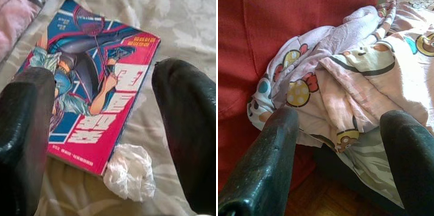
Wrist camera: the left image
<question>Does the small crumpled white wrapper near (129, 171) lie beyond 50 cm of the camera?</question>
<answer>no</answer>
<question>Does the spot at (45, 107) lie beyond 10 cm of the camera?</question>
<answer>no</answer>
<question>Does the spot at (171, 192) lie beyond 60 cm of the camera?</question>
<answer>no</answer>
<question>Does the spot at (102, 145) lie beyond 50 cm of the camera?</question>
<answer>no</answer>
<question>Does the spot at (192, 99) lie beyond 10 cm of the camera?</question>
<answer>no</answer>
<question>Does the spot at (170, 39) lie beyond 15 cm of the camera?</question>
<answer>yes</answer>
